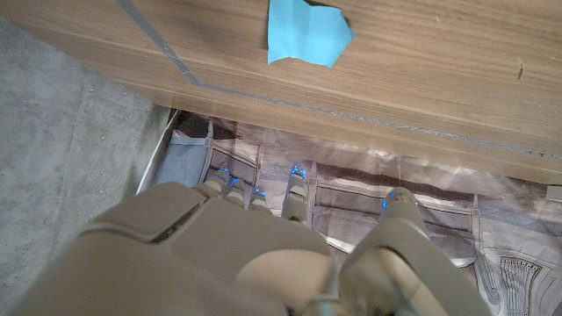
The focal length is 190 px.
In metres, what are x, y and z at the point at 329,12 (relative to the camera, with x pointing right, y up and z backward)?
(0.035, 0.108, -0.149)

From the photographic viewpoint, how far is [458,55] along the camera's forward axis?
17.1 cm

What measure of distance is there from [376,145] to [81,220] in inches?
30.17

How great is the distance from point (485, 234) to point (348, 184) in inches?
20.32

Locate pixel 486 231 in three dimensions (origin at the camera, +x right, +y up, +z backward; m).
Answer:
(0.683, -0.207, -0.658)

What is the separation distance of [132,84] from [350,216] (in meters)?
0.634

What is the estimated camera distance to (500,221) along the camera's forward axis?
2.171 feet

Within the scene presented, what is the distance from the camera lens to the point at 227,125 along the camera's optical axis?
2.059ft

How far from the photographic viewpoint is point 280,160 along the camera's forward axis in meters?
0.619

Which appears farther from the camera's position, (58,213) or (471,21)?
(58,213)

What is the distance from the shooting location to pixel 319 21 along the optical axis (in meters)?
0.158

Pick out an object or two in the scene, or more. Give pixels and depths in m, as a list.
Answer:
- blue sticky note (307,34): 0.173 m

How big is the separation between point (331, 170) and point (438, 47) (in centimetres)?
43.6

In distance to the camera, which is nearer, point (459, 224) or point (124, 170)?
point (124, 170)

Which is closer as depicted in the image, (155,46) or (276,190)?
(155,46)

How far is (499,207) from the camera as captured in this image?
26.07 inches

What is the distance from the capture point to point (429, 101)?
259 millimetres

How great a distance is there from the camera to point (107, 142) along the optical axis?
18.87 inches
